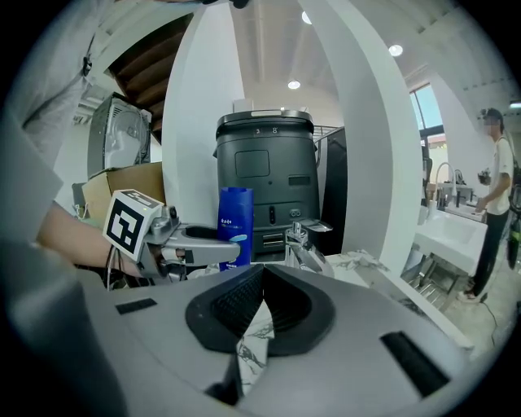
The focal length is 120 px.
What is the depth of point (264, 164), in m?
0.552
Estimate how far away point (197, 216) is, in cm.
64.3
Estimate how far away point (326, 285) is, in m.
0.061
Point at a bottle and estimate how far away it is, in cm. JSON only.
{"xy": [234, 219], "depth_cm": 16.8}
